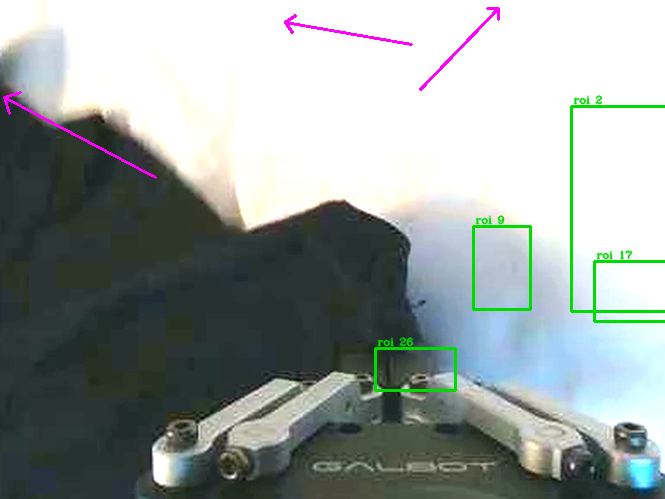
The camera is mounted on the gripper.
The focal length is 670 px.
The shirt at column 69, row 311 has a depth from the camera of 38.3 centimetres.
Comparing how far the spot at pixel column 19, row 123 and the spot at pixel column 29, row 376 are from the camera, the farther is the spot at pixel column 19, row 123.
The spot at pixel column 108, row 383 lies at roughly 34.2 centimetres from the camera.
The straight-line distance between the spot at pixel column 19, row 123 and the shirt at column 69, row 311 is 23.0 centimetres.
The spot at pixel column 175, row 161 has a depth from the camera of 40.2 centimetres.
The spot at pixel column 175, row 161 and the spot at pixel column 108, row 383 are 13.6 centimetres apart.
